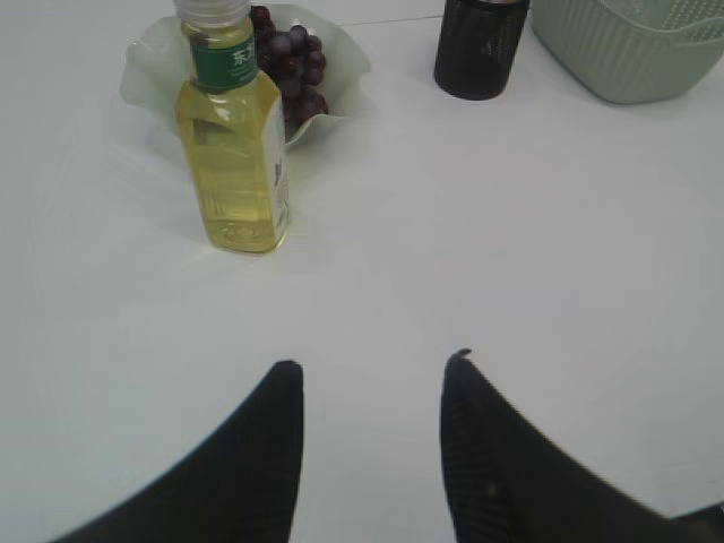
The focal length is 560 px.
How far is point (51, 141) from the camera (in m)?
0.507
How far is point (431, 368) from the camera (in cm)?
38.6
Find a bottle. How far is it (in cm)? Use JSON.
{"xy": [230, 119], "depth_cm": 34.6}
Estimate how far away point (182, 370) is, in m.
0.374
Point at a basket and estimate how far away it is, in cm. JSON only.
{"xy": [635, 51], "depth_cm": 53.3}
